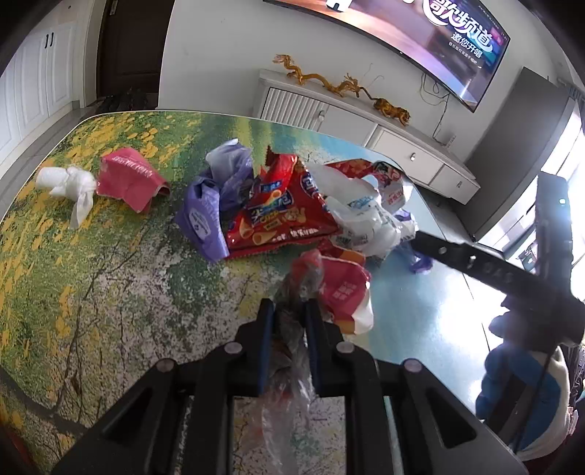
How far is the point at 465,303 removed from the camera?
0.206 m

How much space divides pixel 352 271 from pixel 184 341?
4.31 inches

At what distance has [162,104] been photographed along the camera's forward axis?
1005 mm

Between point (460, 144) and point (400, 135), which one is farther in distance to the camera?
point (460, 144)

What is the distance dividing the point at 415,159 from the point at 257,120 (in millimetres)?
1237

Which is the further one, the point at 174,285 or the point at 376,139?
the point at 376,139

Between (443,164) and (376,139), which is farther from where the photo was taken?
(443,164)

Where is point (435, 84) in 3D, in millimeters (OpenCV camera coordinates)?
(970, -1070, 955)

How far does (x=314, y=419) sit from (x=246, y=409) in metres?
0.041

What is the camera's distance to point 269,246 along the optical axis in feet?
0.513

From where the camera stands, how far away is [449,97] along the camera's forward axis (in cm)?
100.7

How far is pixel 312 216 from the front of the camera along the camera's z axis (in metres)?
0.163

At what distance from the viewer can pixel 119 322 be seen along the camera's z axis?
3.95 inches

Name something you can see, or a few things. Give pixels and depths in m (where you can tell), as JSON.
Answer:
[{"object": "white tissue wad", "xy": [67, 182]}, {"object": "purple bag", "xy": [210, 204], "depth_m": 0.125}, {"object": "pink packet", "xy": [130, 177], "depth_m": 0.133}, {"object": "red snack bag", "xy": [277, 216], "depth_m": 0.165}, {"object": "pink-and-white wrapper", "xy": [343, 288], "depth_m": 0.136}, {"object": "crumpled clear plastic wrapper", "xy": [298, 288]}]

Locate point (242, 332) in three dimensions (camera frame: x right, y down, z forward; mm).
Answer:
(-19, 36, 87)

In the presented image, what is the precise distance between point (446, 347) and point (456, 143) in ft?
6.376

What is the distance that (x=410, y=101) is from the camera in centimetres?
109.0

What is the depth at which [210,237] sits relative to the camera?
0.123 m
